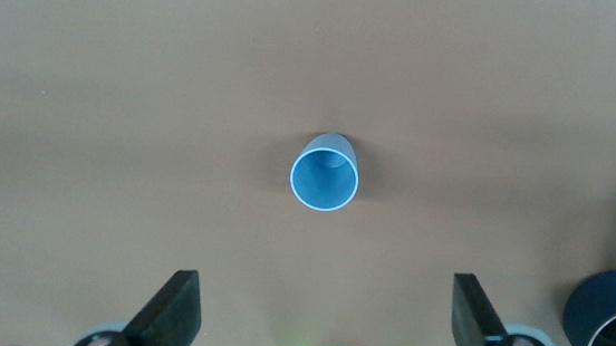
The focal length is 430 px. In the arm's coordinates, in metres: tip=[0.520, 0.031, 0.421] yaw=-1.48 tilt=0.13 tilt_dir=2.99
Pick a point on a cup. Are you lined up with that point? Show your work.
Cup: at (325, 172)
Going straight down, the gripper lands at: (357, 93)
Gap right in the image ≈ -0.044 m
Gap up in the image ≈ -0.102 m
Image right, in the arm's axes = (cos(yaw), sin(yaw)) = (cos(-1.48), sin(-1.48)) = (0.091, -0.996)
Image up, in the arm's axes = (-sin(yaw), cos(yaw)) = (0.996, 0.091)
Move = gap right × image right + gap up × image up = -0.044 × (0.091, -0.996) + (-0.102) × (0.996, 0.091) = (-0.106, 0.035) m
Target = tip + move = (0.520, 0.031) + (-0.106, 0.035) = (0.414, 0.066) m
Distance to move = √((-0.106)² + 0.035²) = 0.112 m
Lined up (within 0.02 m)? 0.112 ≥ 0.02, so no
